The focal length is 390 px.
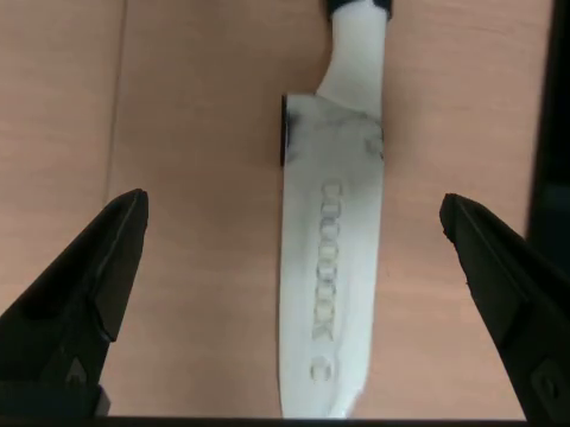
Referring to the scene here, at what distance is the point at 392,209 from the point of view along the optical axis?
0.202 meters

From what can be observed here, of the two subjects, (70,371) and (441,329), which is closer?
(70,371)

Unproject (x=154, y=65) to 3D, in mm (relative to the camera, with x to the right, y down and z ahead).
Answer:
(-64, -72, 187)

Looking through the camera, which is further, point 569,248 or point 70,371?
point 569,248

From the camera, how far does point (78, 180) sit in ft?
0.601

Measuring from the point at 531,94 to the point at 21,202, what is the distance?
10.46 inches

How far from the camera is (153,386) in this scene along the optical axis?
0.191 metres

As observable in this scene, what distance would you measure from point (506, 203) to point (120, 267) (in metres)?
0.198

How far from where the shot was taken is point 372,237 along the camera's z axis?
0.189 m

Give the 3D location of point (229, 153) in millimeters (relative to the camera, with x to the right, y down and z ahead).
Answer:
(-28, -30, 192)

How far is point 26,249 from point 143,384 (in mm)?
87

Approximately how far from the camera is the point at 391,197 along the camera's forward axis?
0.662ft

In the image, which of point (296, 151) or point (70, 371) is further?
point (296, 151)

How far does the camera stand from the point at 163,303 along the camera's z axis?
190mm

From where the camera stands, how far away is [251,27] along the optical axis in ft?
0.630

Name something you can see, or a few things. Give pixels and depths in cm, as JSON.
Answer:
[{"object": "blade", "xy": [333, 273], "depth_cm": 18.9}]

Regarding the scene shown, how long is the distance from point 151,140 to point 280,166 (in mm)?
65

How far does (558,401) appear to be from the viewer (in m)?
0.077
